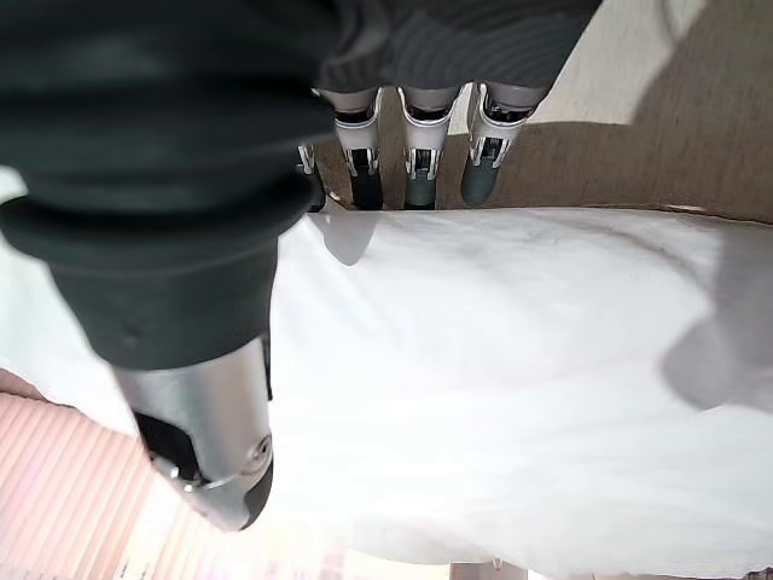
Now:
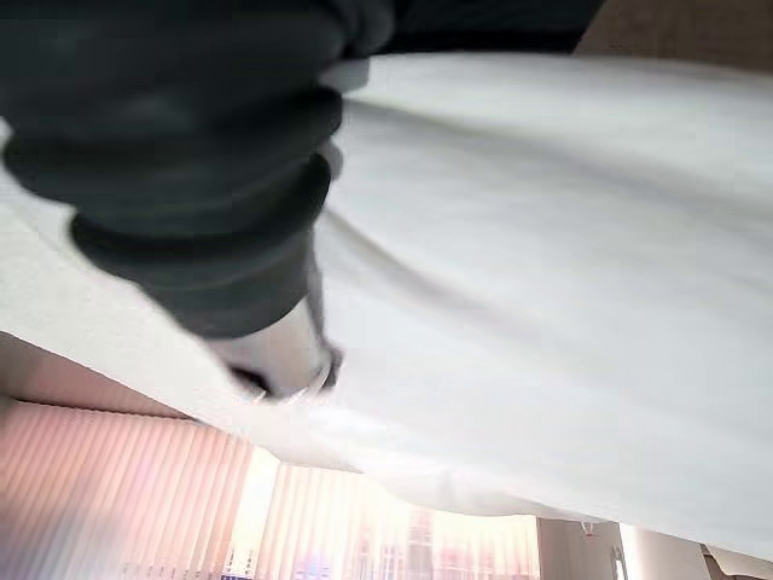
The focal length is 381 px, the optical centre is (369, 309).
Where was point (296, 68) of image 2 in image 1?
on the gripper
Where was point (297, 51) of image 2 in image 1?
on the gripper
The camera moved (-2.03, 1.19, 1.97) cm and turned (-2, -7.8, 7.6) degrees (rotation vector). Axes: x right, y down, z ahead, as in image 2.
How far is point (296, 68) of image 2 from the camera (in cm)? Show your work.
Match in image 1: it moves with the camera, so can't triangulate
Estimated depth ≈ 10.8 cm
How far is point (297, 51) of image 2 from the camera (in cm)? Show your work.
Match in image 1: it moves with the camera, so can't triangulate
Estimated depth ≈ 10.5 cm
